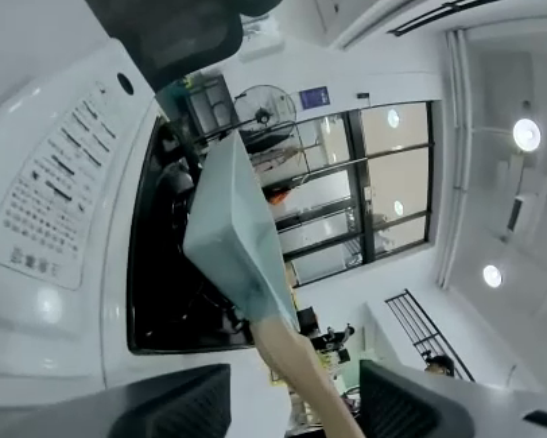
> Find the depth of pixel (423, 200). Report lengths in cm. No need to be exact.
about 428 cm
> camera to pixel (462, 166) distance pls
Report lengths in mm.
about 3261 mm
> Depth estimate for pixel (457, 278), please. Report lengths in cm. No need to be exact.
about 410 cm
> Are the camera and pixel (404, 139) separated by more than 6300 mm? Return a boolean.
false
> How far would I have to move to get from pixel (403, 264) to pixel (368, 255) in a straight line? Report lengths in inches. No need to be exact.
about 41 in
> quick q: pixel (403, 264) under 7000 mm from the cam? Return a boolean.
true
